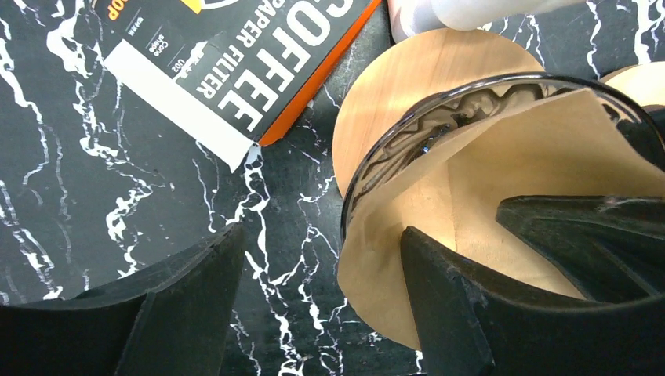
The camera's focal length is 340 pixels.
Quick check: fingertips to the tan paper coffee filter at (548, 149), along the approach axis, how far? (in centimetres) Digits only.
0.7
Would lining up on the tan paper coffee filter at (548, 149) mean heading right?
Yes.
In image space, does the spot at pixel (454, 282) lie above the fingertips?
No.
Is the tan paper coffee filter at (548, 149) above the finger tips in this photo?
Yes.
